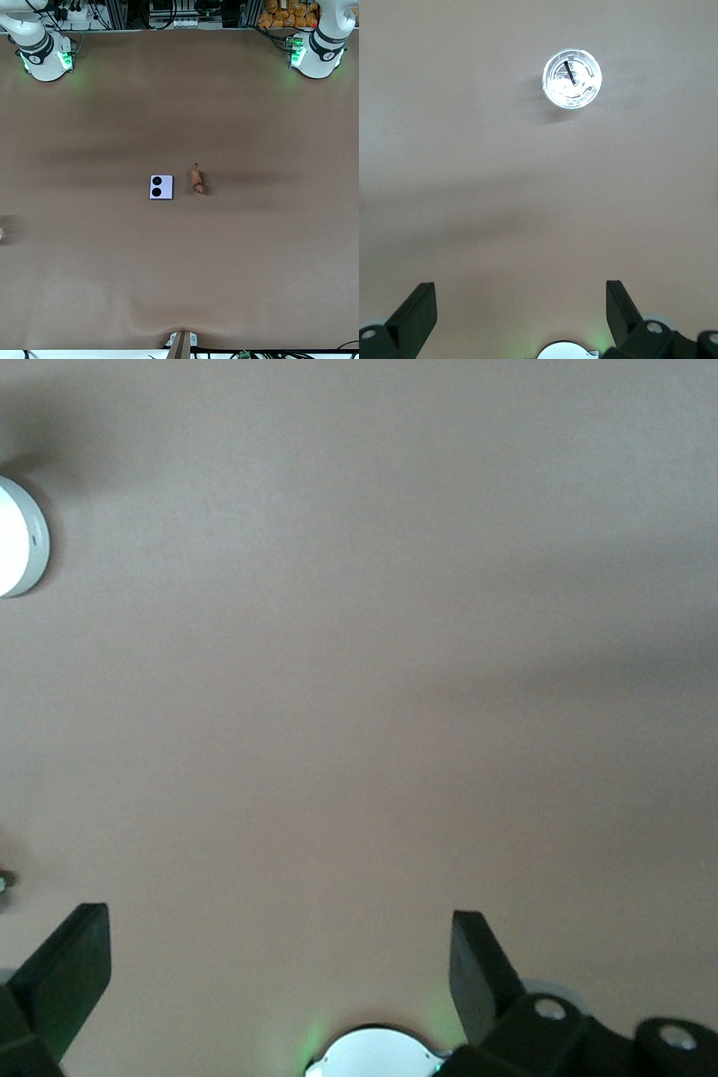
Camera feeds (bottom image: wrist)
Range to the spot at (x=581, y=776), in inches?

Depth: 23.8 inches.

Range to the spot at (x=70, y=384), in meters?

I'd estimate 0.506 meters.

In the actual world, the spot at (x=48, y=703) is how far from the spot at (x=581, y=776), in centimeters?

Straight line: 56.3 centimeters.

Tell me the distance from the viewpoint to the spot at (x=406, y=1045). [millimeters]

Close to 695 millimeters.

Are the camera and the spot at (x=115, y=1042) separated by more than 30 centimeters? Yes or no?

yes

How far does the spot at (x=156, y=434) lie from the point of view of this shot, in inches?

The depth is 20.4 inches.

